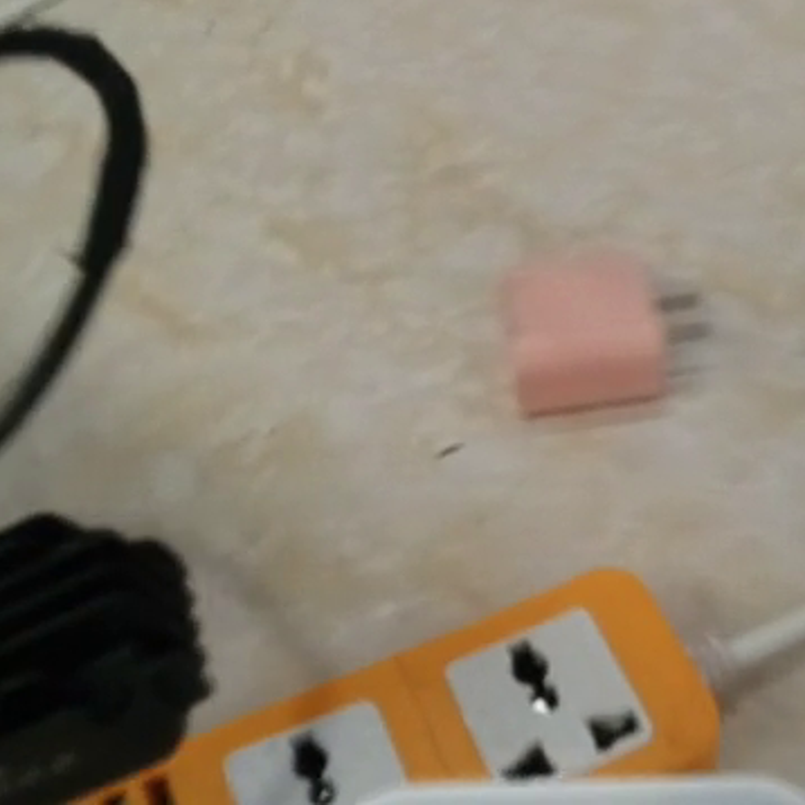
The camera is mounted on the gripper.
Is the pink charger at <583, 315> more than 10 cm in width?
no

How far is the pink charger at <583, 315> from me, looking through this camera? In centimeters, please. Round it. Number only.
31

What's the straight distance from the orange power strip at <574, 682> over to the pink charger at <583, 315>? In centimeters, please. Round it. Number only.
11

